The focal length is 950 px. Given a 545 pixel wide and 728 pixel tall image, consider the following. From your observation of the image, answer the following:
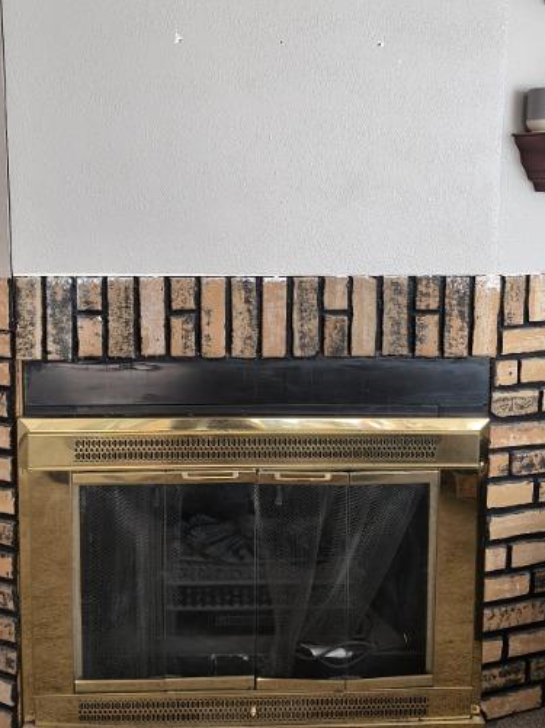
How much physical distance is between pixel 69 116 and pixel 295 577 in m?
1.21

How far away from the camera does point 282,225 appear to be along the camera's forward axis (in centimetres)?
216

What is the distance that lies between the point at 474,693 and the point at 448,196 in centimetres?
121

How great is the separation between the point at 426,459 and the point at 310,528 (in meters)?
0.32

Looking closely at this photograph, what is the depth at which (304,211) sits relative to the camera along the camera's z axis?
2.16 m

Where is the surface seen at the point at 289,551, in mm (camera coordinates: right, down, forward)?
(41, 447, 2323)

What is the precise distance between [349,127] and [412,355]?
552 millimetres

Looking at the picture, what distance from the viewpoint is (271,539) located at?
2.32m

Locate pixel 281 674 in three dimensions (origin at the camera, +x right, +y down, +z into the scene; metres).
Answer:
(0.02, 0.75, 2.38)

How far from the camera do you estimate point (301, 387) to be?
7.33ft

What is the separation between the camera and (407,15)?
2086mm

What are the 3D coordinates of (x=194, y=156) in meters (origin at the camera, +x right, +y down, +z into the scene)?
(-0.18, -0.47, 2.11)

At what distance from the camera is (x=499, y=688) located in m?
2.44

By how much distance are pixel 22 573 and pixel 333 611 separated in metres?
0.75

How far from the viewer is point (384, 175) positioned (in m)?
2.16

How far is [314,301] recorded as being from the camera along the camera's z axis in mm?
2191

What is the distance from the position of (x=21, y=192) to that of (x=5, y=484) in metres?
0.69

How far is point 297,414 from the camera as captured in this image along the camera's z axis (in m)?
2.24
